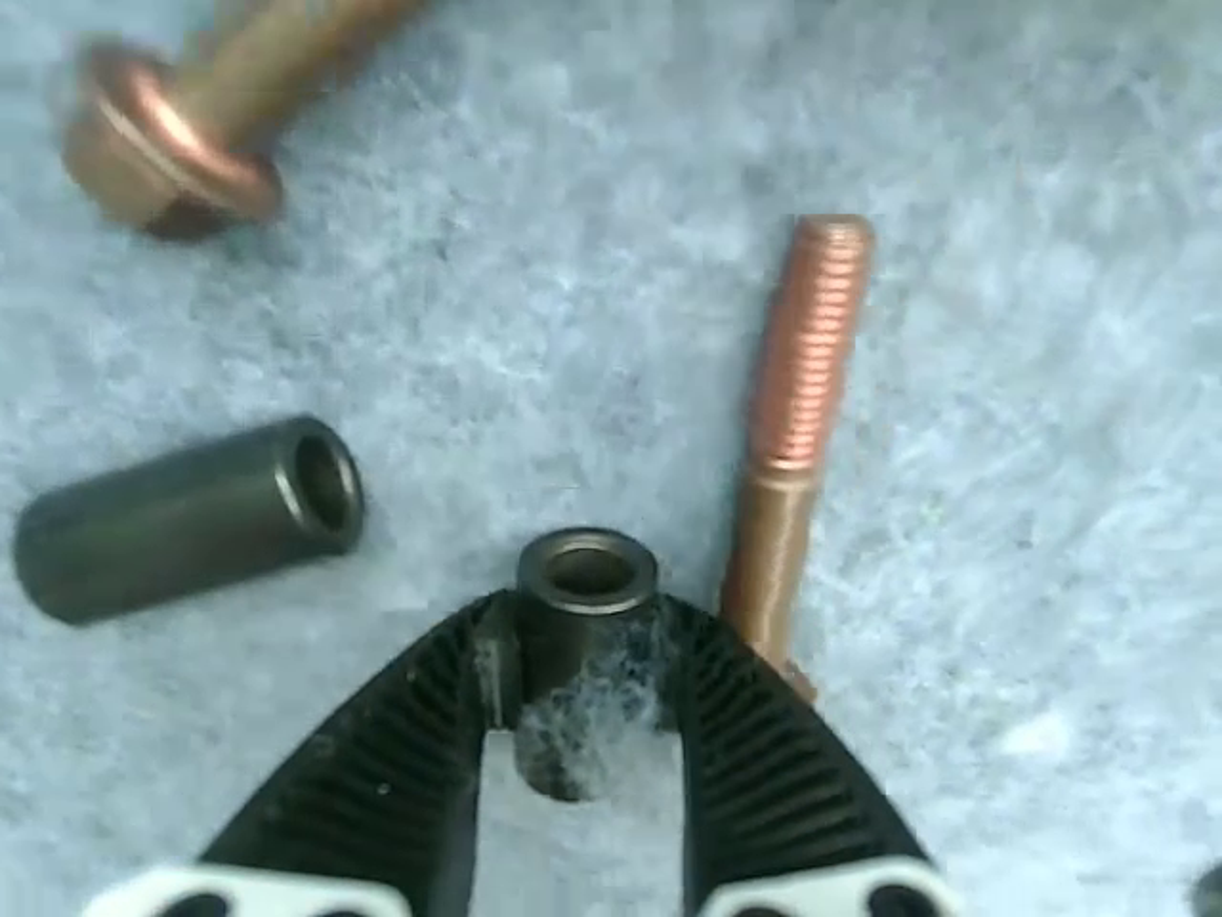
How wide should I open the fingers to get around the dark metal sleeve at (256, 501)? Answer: around 0.015 meters
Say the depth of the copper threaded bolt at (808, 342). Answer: around 0.092 meters
